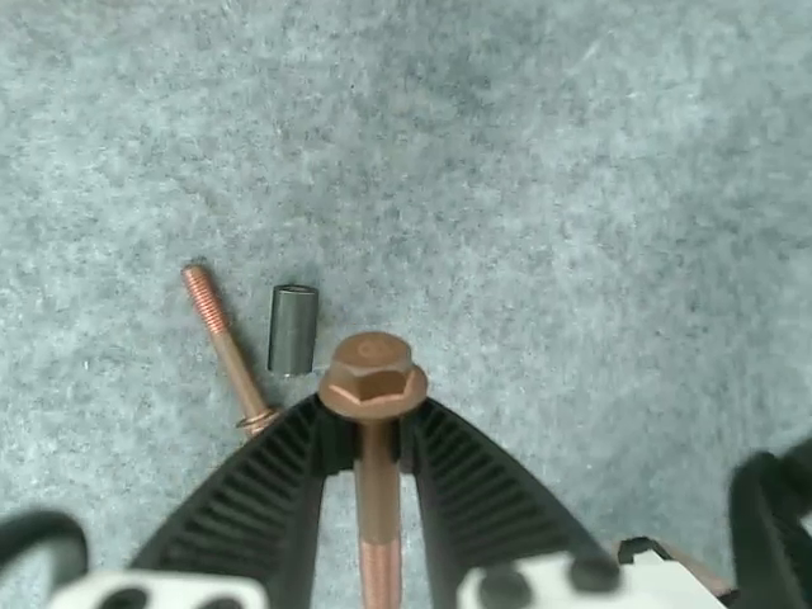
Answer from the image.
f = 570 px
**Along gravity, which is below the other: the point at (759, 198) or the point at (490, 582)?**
the point at (759, 198)

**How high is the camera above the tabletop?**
23.6 centimetres

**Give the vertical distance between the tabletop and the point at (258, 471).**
14.2 centimetres

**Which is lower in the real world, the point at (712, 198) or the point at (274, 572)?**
the point at (712, 198)

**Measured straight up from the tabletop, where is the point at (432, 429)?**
13.5 centimetres

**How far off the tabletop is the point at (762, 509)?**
11.1 centimetres

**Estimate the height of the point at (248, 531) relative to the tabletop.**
15.6 centimetres

